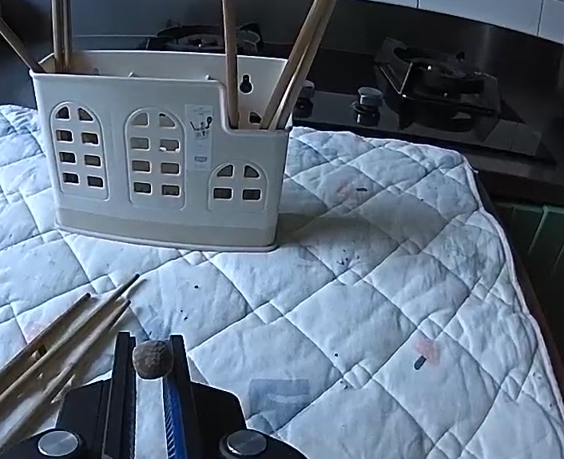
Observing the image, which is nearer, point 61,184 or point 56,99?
point 56,99

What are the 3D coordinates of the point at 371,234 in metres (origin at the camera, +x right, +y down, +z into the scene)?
(0.081, 0.005, 0.438)

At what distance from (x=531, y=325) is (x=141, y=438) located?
12.17 inches

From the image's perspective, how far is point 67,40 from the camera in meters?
0.347

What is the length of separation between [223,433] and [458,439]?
0.249m

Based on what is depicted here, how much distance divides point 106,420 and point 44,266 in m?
0.307

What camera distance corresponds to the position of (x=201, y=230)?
0.388m

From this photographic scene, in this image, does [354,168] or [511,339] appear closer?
[511,339]

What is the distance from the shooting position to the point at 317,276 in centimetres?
38.7

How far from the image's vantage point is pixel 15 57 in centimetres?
85.8

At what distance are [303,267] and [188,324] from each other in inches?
4.28

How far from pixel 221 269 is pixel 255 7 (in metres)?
0.801

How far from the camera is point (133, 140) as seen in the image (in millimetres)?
340

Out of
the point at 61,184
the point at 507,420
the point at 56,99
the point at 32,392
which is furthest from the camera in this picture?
the point at 61,184

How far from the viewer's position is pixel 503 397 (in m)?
0.307

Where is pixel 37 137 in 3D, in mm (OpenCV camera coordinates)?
(-288, -113, 531)

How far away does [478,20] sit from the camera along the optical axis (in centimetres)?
101.8

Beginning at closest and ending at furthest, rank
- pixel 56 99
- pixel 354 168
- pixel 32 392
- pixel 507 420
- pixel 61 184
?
pixel 32 392
pixel 507 420
pixel 56 99
pixel 61 184
pixel 354 168

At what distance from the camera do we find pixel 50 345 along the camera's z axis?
290 millimetres

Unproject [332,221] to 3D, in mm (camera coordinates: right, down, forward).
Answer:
(47, -7, 448)

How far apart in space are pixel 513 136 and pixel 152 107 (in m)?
0.652

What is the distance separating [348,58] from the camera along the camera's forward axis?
992 mm

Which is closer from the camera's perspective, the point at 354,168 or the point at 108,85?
the point at 108,85
